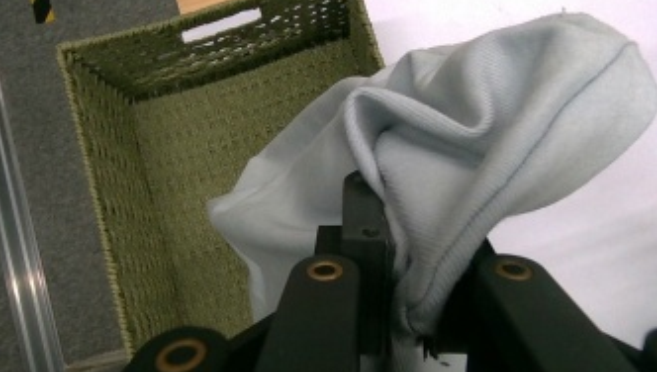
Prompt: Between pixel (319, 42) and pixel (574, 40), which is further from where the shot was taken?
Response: pixel (319, 42)

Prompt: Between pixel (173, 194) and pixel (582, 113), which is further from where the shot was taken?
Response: pixel (173, 194)

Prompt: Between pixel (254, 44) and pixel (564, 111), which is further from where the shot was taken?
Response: pixel (254, 44)

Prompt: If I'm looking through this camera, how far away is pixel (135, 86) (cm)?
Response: 45.3 cm

